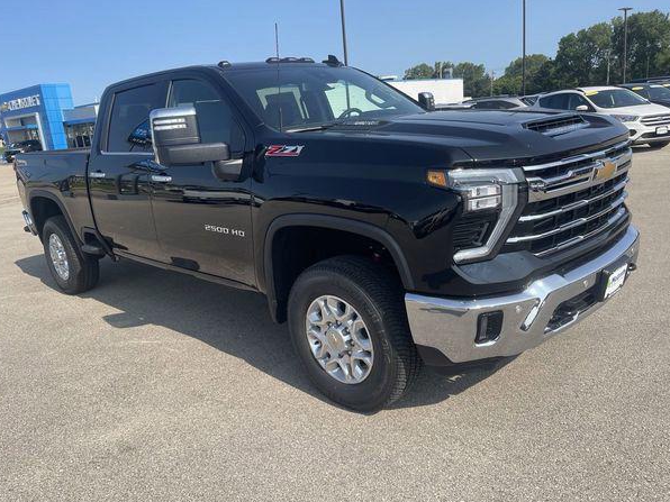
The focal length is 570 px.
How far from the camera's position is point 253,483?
106 inches

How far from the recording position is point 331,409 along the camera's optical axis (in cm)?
331

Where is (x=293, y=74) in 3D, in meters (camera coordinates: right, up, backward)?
(-0.29, 1.26, -4.07)

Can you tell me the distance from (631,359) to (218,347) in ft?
9.16

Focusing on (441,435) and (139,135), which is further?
(139,135)

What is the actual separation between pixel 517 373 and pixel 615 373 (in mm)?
555

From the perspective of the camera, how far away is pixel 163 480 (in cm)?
278

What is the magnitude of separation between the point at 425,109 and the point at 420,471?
8.65 ft

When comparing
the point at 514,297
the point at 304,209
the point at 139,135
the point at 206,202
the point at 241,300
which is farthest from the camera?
the point at 241,300

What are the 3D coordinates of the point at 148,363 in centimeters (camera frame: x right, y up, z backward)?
(-134, -81, -411)

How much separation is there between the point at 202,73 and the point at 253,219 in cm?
120

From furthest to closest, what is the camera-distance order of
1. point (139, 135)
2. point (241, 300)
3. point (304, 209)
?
point (241, 300)
point (139, 135)
point (304, 209)

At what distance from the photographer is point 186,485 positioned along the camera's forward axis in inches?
107

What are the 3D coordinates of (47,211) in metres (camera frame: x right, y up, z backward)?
(-3.16, 0.43, -6.26)

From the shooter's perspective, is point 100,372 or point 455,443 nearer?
point 455,443

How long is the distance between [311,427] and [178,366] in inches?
52.1

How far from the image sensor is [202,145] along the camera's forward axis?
325cm

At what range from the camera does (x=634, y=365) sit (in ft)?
11.5

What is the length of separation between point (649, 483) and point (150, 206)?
11.6 ft

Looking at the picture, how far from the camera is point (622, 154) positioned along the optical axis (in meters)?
3.36

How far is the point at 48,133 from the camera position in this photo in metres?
43.1

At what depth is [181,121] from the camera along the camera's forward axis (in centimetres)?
315

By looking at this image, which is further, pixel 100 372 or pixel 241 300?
pixel 241 300
